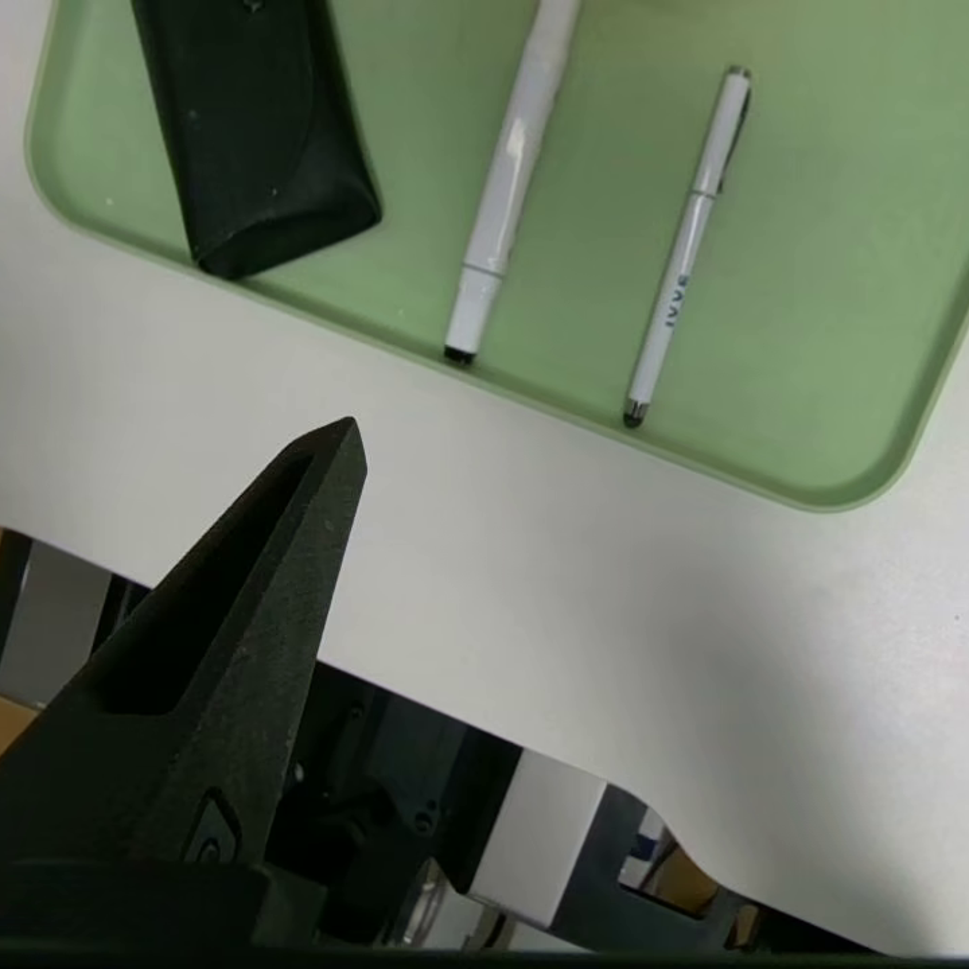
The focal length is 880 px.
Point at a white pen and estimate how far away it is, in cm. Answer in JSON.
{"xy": [738, 82], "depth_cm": 32.7}
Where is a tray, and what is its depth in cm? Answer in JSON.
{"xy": [906, 85], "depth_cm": 32.4}
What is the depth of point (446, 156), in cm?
34.8
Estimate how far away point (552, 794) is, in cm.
48.9
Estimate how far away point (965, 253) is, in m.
0.331
